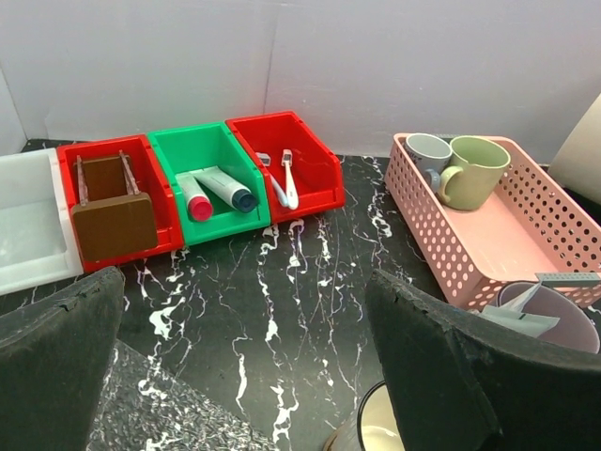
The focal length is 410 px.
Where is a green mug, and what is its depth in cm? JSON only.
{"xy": [471, 176], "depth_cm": 59.3}
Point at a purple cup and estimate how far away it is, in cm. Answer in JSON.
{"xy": [574, 334], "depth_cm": 37.6}
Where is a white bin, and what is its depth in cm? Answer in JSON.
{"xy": [12, 246], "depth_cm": 51.2}
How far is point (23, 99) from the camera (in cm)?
64.3
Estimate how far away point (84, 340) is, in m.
0.11
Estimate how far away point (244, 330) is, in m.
0.46
